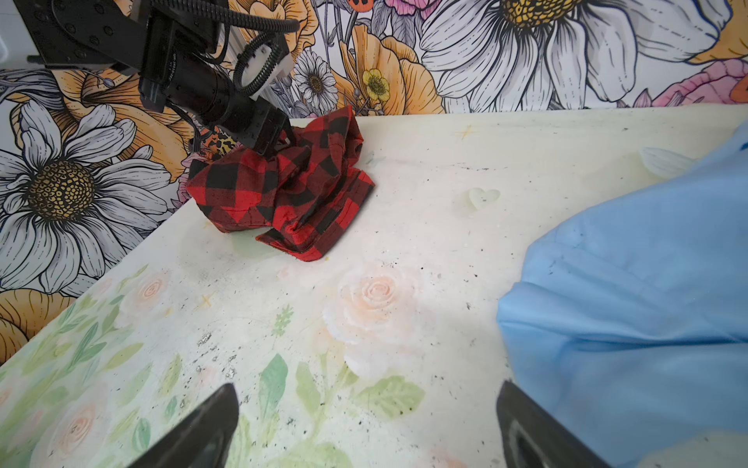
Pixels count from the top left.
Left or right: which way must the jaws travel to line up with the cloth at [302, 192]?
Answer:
Hmm, left.
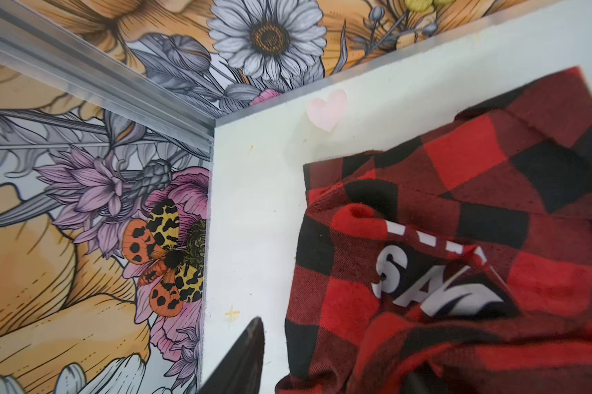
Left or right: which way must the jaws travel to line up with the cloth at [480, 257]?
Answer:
Hmm, right.
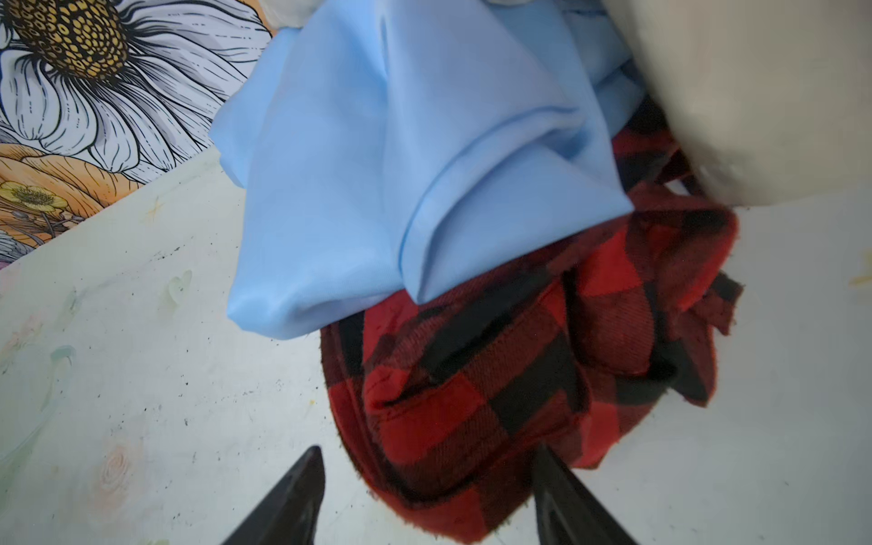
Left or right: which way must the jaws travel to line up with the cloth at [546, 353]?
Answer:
Hmm, right.
